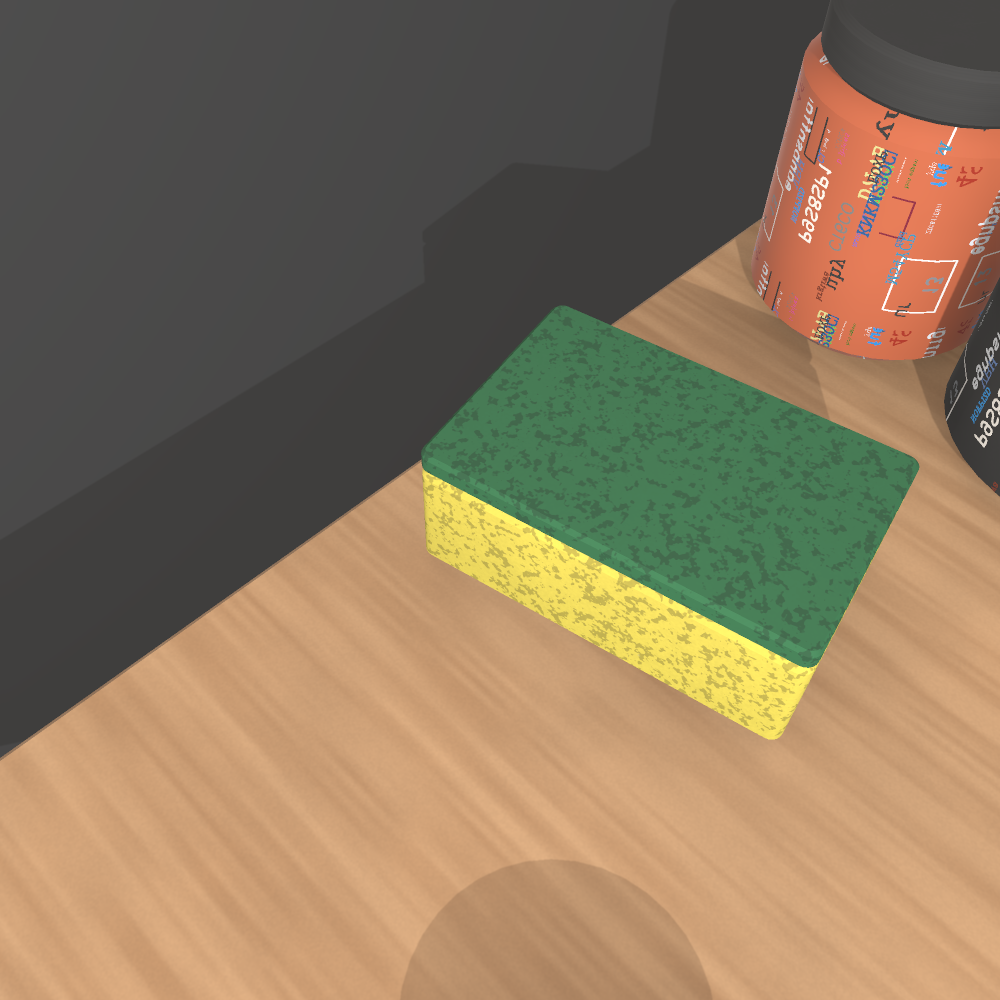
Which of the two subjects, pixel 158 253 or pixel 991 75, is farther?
pixel 158 253

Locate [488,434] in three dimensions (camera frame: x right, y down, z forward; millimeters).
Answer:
(-3, -15, 248)

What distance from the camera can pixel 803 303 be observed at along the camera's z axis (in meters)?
0.32

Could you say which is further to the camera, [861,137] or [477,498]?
[861,137]

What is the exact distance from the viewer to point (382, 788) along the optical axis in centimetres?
23.5

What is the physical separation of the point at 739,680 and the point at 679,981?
6.3cm

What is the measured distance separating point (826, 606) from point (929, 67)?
0.441 feet

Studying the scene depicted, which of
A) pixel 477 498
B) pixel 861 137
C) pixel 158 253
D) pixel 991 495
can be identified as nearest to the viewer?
pixel 477 498

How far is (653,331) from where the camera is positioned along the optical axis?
13.01 inches

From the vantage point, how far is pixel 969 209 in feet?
0.90

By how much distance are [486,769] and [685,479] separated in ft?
0.26

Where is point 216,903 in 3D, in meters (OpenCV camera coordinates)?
(-0.058, 0.083, 0.218)

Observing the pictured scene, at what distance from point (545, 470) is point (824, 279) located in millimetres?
119

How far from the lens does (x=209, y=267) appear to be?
0.37 m

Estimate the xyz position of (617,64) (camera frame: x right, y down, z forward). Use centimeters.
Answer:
(5.2, -19.4, 47.2)

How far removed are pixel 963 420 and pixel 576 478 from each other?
12.2 cm

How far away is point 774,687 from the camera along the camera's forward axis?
22.7cm

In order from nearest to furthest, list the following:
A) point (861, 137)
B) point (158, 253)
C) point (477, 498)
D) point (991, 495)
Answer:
point (477, 498)
point (861, 137)
point (991, 495)
point (158, 253)

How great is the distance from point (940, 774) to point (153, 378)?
11.16 inches

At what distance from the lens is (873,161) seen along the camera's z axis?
10.73 inches

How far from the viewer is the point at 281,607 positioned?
0.26 metres

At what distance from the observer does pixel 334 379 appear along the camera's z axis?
17.89 inches
